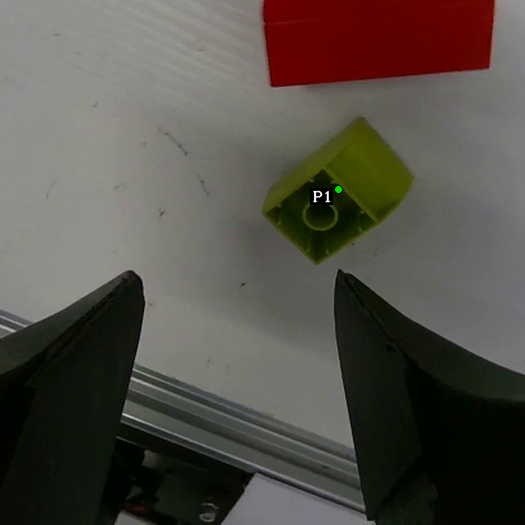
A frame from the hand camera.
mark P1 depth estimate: 7.4 in.
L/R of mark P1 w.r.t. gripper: Right.
